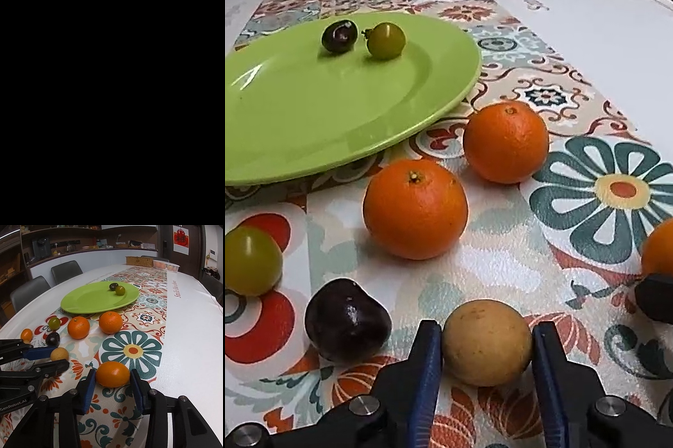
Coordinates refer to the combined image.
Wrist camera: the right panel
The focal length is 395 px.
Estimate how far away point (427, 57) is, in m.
0.254
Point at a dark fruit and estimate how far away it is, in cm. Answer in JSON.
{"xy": [339, 37], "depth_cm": 26.3}
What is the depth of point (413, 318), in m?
0.142
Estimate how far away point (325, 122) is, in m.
0.213
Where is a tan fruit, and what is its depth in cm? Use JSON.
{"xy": [486, 341], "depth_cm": 11.0}
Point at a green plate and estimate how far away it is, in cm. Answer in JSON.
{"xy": [267, 129], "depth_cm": 20.9}
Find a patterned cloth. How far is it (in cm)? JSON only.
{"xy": [620, 188], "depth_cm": 19.1}
